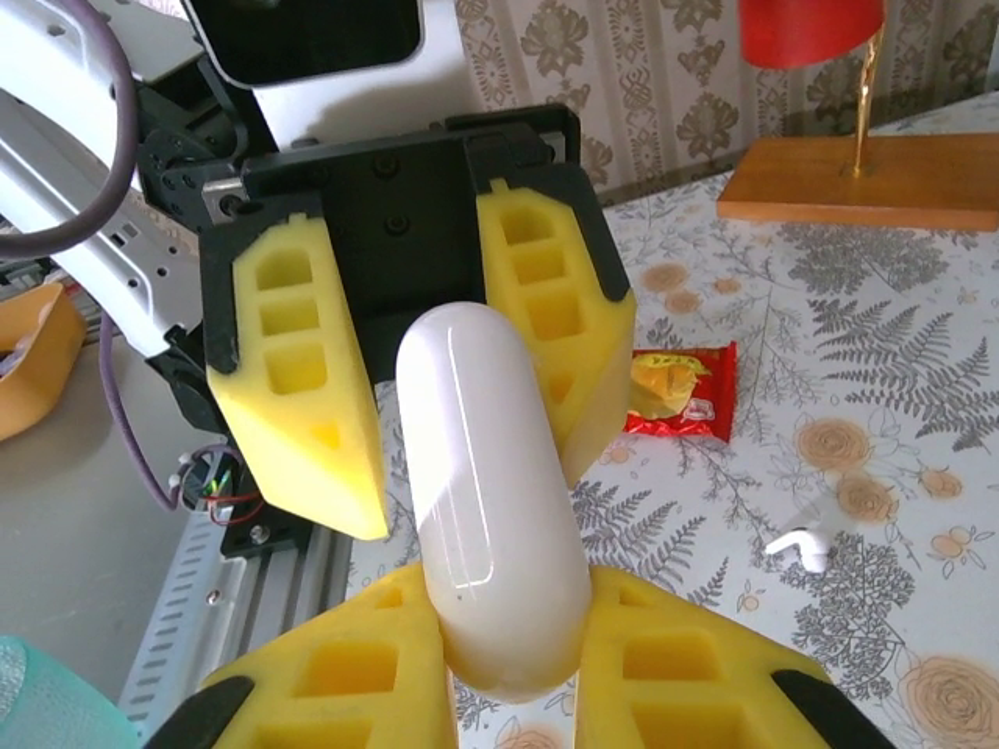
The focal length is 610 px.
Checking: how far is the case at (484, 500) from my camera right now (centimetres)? 7.9
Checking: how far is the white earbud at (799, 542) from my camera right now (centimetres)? 32.1
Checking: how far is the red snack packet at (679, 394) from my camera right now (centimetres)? 41.3
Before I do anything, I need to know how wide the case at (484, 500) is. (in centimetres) 2.1
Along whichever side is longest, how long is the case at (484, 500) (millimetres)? 55
